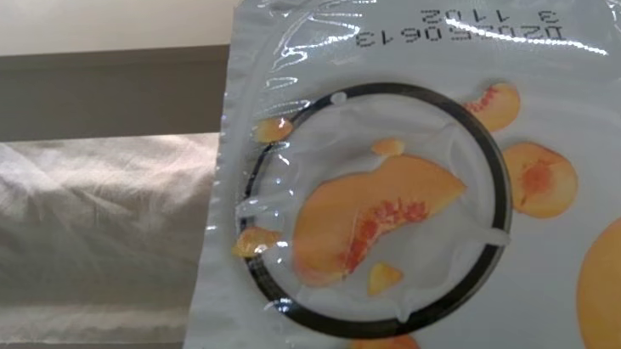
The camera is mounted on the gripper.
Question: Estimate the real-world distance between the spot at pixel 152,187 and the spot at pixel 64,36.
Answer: 340 millimetres

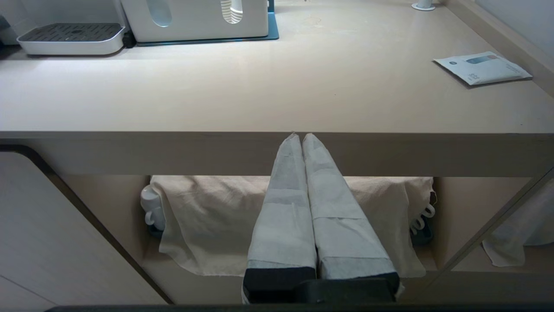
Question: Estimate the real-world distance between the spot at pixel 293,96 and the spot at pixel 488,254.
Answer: 737 millimetres

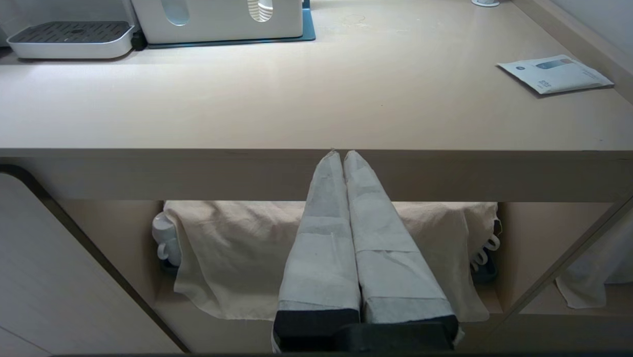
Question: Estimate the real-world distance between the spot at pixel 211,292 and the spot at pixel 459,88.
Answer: 655 millimetres

